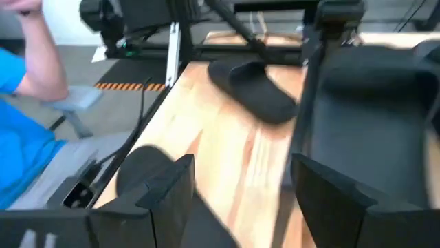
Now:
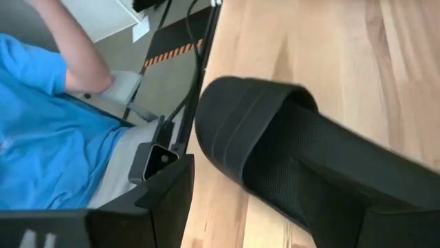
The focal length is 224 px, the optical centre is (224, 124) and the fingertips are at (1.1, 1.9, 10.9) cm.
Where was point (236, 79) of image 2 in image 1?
[157, 152]
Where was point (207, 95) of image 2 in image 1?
[133, 155]
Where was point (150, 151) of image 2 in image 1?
[74, 185]
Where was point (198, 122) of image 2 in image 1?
[120, 173]
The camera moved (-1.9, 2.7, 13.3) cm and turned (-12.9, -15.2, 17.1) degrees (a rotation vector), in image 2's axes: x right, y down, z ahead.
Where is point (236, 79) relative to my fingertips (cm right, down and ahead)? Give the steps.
Same point in image 1: (157, 152)
Lens distortion: small
Without the rotation = (157, 152) rotated by (12.9, 15.2, -17.1) degrees = (221, 111)
Disparity in y = 111 - 79 = 32 px
Pixels from centre = 111 - 124 = -13 px
Depth = (focal length × move down - pixels from centre × move ahead) / disparity = (224 × 2.7 - (-13) × 13.3) / 32 = (604.8 - (-172.9)) / 32 = 777.7 / 32 = 24.3 cm
Right of the camera = (x - centre x) × depth / focal length = (236 - 224) × 24.3 / 224 = 1.3 cm
Down from the camera = (y - centre y) × depth / focal length = (79 - 124) × 24.3 / 224 = -4.9 cm
Offset = (right, down, depth) - fingertips = (1.3, -4.9, 24.3) - (1.1, 1.9, 10.9) = (0.2, -6.8, 13.4) cm
Between the fingers? no
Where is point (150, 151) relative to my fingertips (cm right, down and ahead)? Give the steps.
Same point in image 1: (74, 185)
Lens distortion: small, but the point shifts too little to triangulate reliably
Depth ≈ 24.3 cm
Right of the camera = (x - centre x) × depth / focal length = (150 - 224) × 24.3 / 224 = -8.0 cm
Down from the camera = (y - centre y) × depth / focal length = (151 - 124) × 24.3 / 224 = 2.9 cm
Offset = (right, down, depth) - fingertips = (-8.0, 2.9, 24.3) - (1.1, 1.9, 10.9) = (-9.1, 1.0, 13.4) cm
Between the fingers? no
